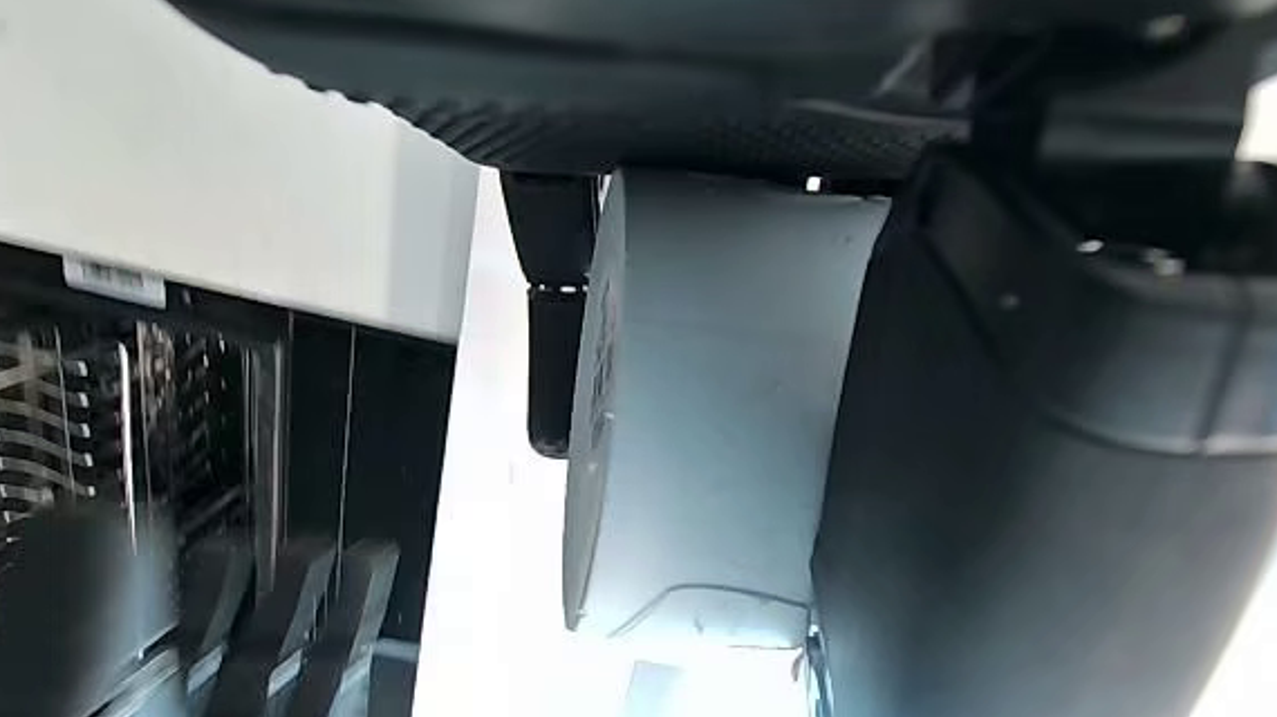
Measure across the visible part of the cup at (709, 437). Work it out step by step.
Physical size: about 5.7 cm
Endpoints: (682, 641), (745, 180)
Size in pixels = sqrt((745 - 682)^2 + (641 - 180)^2) = 465 px
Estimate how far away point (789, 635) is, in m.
0.075
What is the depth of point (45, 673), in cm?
11.5
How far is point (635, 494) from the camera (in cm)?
7.1
